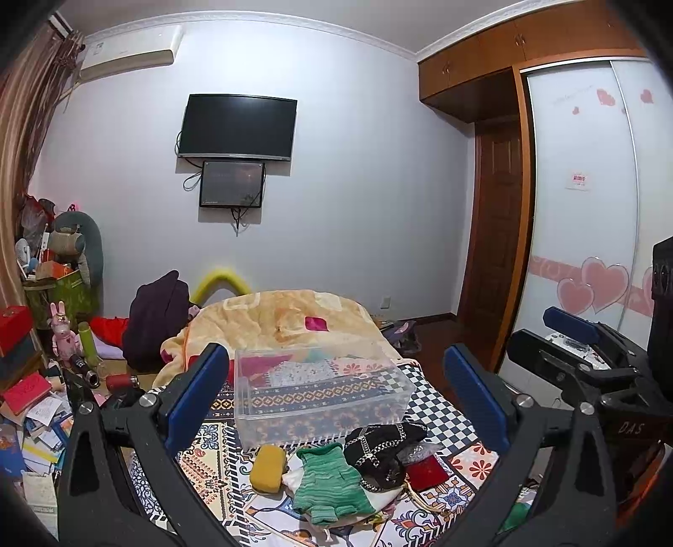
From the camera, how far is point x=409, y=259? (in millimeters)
2116 millimeters
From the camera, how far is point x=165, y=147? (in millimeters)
1230 millimeters
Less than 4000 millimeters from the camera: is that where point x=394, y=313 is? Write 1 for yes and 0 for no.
1
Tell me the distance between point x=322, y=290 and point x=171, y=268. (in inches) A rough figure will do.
42 inches
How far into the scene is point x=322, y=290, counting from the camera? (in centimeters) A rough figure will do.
188 centimeters
